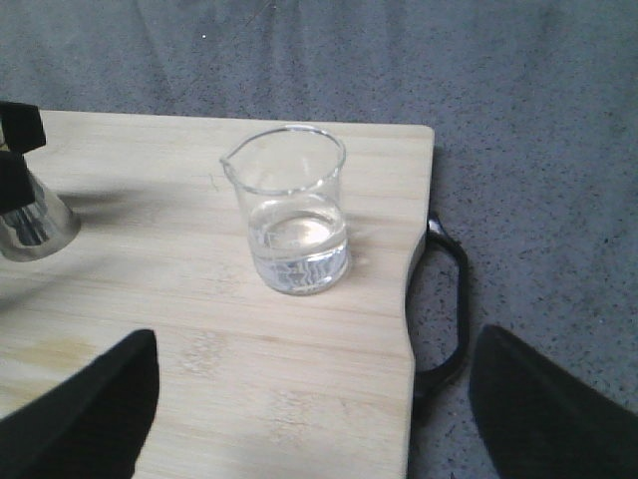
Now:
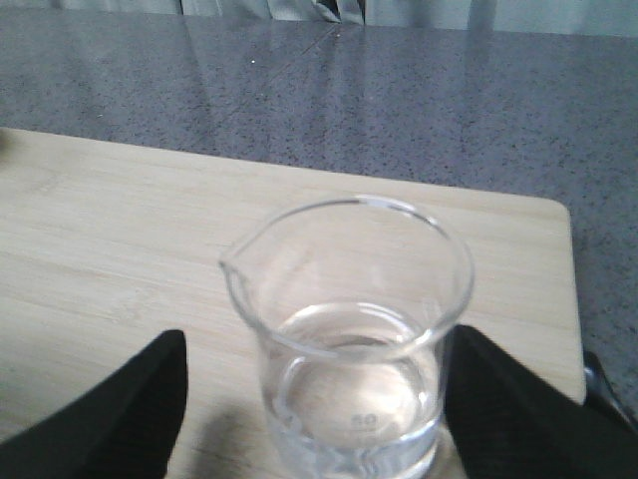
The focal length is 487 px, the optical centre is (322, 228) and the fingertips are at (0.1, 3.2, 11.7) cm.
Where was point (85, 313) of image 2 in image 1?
[120, 224]
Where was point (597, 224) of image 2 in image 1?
[460, 140]
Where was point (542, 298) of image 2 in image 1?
[408, 185]
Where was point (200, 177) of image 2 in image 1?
[178, 132]
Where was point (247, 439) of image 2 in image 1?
[243, 274]
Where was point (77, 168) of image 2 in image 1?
[81, 134]
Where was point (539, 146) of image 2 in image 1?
[429, 89]
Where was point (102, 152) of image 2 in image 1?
[97, 120]
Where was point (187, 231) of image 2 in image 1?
[176, 169]
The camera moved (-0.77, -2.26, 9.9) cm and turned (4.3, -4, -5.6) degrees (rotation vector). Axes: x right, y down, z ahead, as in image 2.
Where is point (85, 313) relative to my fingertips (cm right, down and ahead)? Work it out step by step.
In image 1: (120, 224)
Lens distortion: small
Corrected for the turn = (120, 224) rotated by (-4.3, 4, 5.6) degrees = (158, 243)
Disparity in x = 158 − 85 = 73 px
Pixels from centre = 158 − 322 = -164 px
Depth = (focal length × move right − pixels from centre × move ahead) ÷ disparity = (487 × (-0.77) − (-164) × 9.9) ÷ 73 = (-374.99 − (-1623.6)) ÷ 73 = 1248.61 ÷ 73 = 17.1 cm
Right of the camera = (x − centre x) × depth ÷ focal length = (85 − 322) × 17.1 ÷ 487 = -8.3 cm
Down from the camera = (y − centre y) × depth ÷ focal length = (313 − 228) × 17.1 ÷ 487 = 3.0 cm
From the fingertips = (right, down, depth) − fingertips = (-8.3, 3.0, 17.1) − (0.1, 3.2, 11.7) = (-8.4, -0.2, 5.4) cm
If I closed now, would that point be between the fingertips? no
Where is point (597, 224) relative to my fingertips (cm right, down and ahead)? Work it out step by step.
In image 1: (460, 140)
Lens distortion: small
Corrected for the turn = (460, 140) rotated by (-4.3, 4, 5.6) degrees = (502, 191)
Disparity in x = 502 − 597 = -95 px
Pixels from centre = 502 − 322 = 180 px
Depth = (focal length × move right − pixels from centre × move ahead) ÷ disparity = (487 × (-0.77) − 180 × 9.9) ÷ (-95) = (-374.99 − 1782) ÷ (-95) = -2156.99 ÷ (-95) = 22.7 cm
Right of the camera = (x − centre x) × depth ÷ focal length = (597 − 322) × 22.7 ÷ 487 = 12.8 cm
Down from the camera = (y − centre y) × depth ÷ focal length = (224 − 228) × 22.7 ÷ 487 = -0.2 cm
From the fingertips = (right, down, depth) − fingertips = (12.8, -0.2, 22.7) − (0.1, 3.2, 11.7) = (12.7, -3.4, 11.0) cm
If I closed now, would that point be between the fingertips? no
